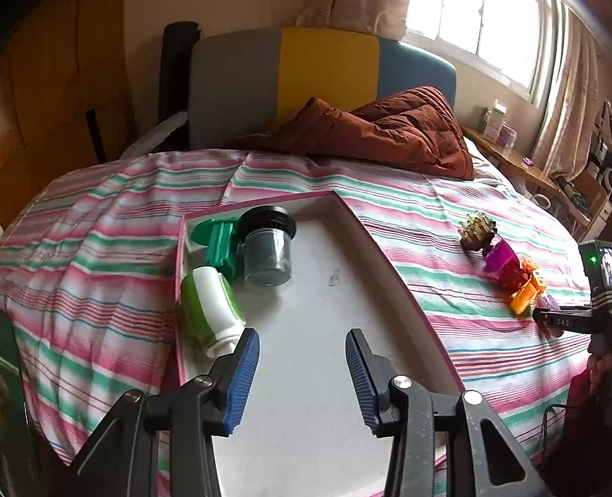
Need the closer of the spot at pixel (422,406) and the pink-rimmed tray located at (334,336) to the camera. Reply in plain English. It may not be in the frame, in which case answer n/a.
Answer:
Should be the spot at pixel (422,406).
Point to a grey ribbed jar, then give the depth in inches. It may not be in the frame, in which case answer n/a.
Answer:
(267,245), 8.2 inches
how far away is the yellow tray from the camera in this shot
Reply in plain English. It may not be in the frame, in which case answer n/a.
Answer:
n/a
From the camera's viewpoint, is the spot at pixel (195,128) closer in than the spot at pixel (427,123)?
Answer:
no
